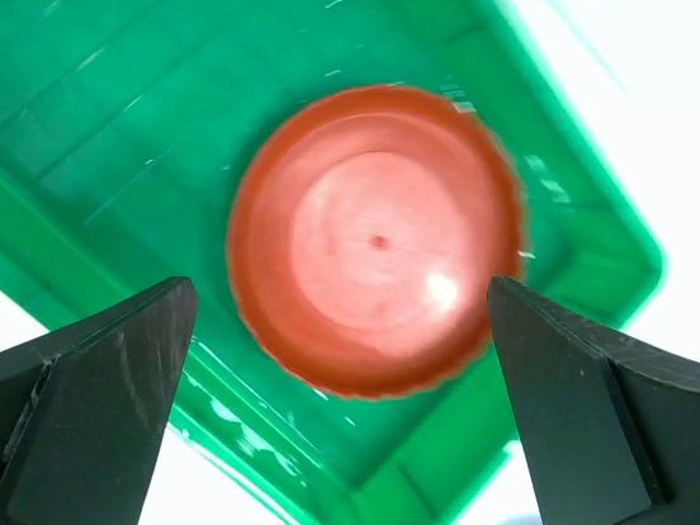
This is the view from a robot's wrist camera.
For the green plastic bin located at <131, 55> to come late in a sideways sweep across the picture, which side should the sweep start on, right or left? Right
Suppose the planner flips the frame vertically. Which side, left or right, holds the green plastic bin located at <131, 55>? Left
